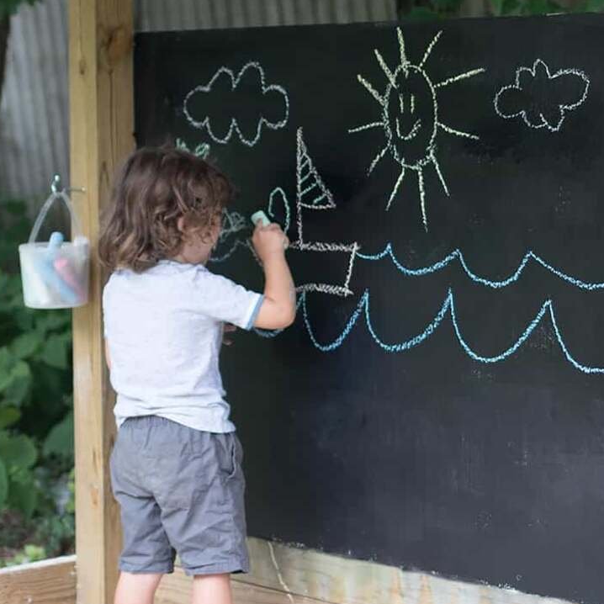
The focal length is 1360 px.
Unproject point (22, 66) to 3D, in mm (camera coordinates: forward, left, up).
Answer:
(8487, 1721, 1448)

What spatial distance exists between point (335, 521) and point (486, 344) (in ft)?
2.17

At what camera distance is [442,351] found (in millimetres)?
3144

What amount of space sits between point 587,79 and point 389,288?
703 mm

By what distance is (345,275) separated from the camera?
3.34m

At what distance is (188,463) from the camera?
322cm

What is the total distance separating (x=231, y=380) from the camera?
12.0ft

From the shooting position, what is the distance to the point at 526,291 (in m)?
2.98

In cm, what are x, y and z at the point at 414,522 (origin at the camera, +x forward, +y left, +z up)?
(322, -27, -52)

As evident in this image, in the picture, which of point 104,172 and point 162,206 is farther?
point 104,172

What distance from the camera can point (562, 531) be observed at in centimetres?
294

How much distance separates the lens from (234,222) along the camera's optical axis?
3.62 metres

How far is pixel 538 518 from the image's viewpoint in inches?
117

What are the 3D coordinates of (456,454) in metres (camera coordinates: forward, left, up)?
(3.13, -0.36, -0.35)

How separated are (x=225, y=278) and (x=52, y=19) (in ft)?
17.7

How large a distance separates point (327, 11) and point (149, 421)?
151 inches

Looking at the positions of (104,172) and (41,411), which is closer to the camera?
(104,172)

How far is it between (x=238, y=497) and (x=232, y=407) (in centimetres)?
42

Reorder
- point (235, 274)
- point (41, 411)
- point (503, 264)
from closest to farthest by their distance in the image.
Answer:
point (503, 264) < point (235, 274) < point (41, 411)

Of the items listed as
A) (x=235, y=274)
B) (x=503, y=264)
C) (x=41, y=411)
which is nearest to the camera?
(x=503, y=264)

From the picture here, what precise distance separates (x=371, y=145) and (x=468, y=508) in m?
0.89

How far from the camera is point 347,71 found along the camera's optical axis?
333 cm
